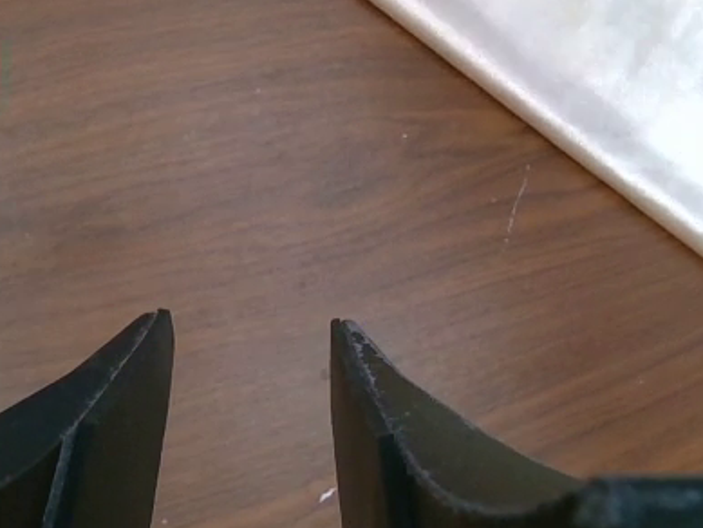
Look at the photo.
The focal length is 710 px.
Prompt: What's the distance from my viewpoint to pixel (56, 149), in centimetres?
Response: 27.7

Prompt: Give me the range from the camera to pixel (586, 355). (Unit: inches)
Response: 14.5

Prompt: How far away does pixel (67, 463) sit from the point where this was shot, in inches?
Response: 3.0

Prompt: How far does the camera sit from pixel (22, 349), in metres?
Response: 0.278

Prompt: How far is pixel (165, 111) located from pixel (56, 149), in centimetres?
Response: 4.7

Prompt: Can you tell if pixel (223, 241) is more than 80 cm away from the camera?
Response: no

